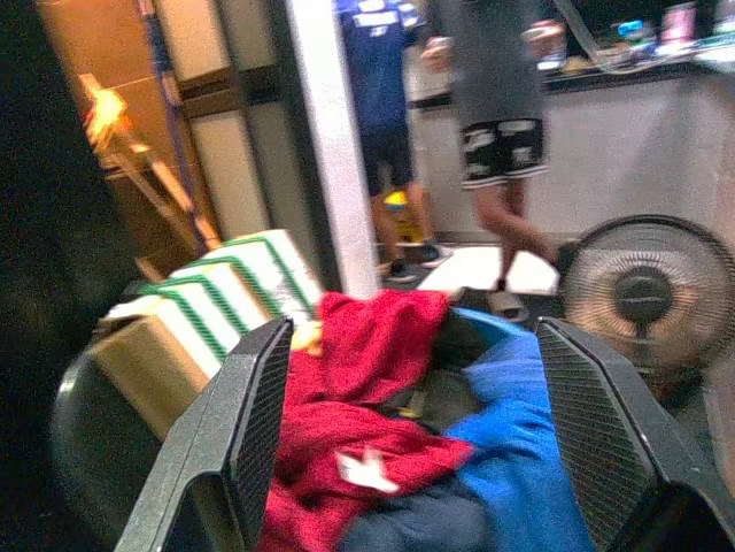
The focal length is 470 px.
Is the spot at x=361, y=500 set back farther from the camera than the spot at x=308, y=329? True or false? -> false
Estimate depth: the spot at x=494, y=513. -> 28.7 cm
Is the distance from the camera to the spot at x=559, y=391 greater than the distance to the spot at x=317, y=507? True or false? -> false
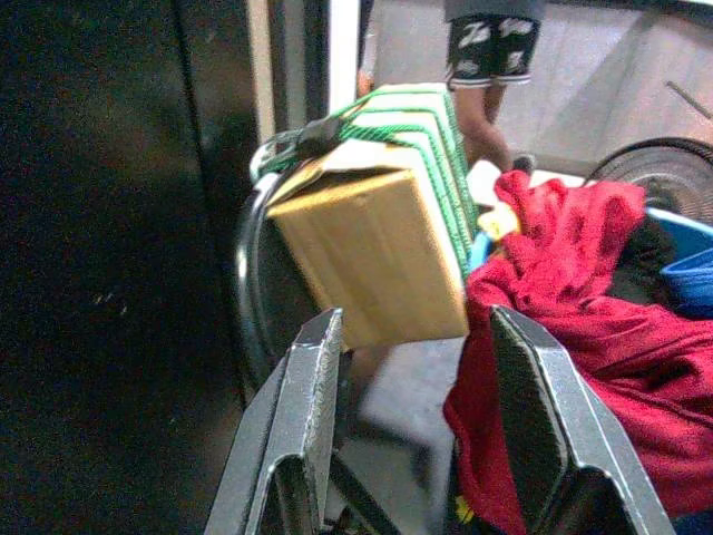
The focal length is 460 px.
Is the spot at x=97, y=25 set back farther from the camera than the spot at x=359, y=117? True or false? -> false
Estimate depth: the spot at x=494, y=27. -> 132.5 cm
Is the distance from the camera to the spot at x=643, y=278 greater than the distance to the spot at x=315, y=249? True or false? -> true
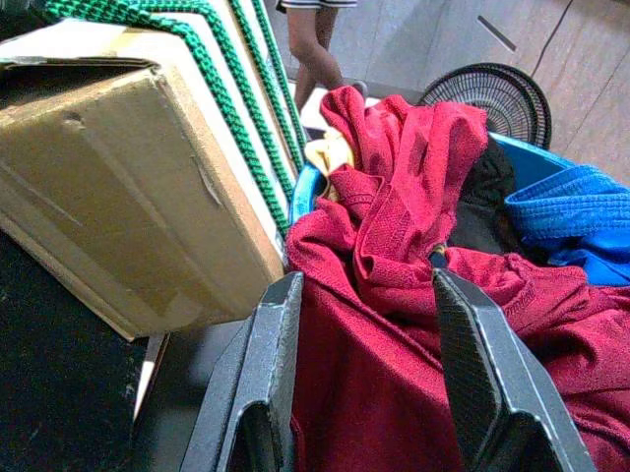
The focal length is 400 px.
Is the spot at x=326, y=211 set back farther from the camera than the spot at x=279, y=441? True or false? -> true
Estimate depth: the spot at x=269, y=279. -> 22.6 cm
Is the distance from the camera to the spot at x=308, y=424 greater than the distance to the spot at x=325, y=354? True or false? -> true
